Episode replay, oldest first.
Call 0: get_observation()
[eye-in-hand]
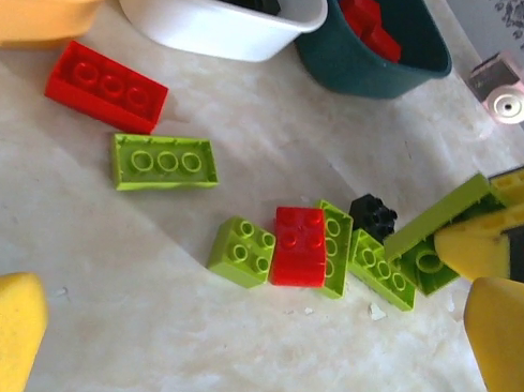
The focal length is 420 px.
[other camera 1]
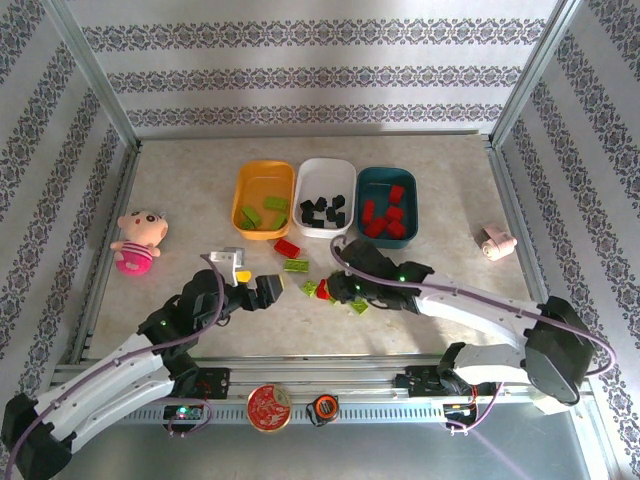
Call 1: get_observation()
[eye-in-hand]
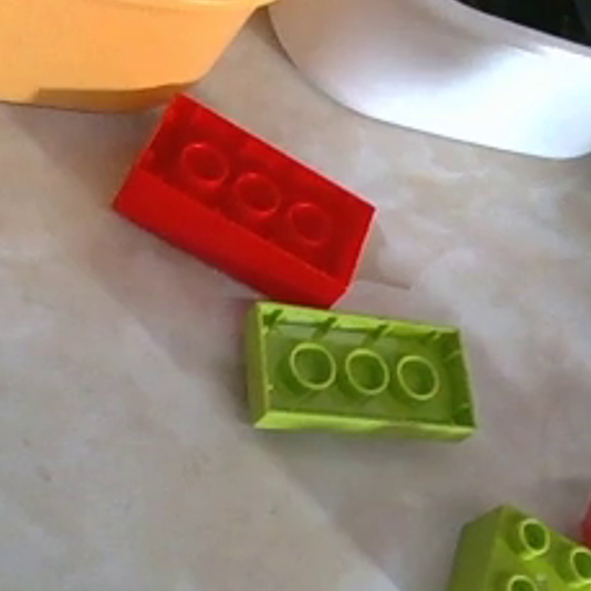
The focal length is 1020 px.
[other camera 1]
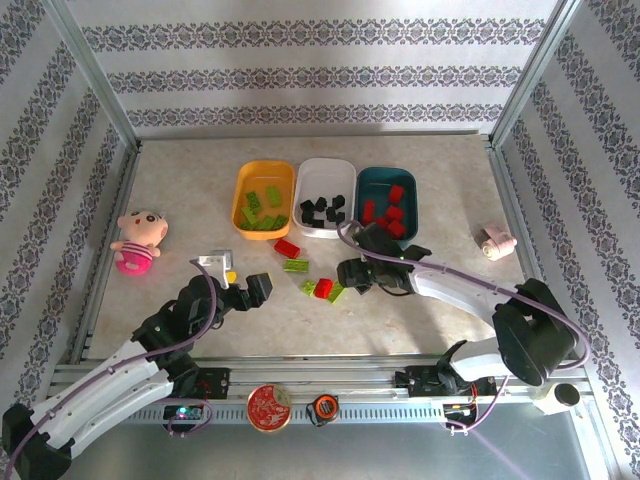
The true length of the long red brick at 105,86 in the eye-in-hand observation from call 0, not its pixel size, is 6cm.
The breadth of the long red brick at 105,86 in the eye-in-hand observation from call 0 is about 4cm.
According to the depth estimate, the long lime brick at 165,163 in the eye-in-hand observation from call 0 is 26cm from the camera.
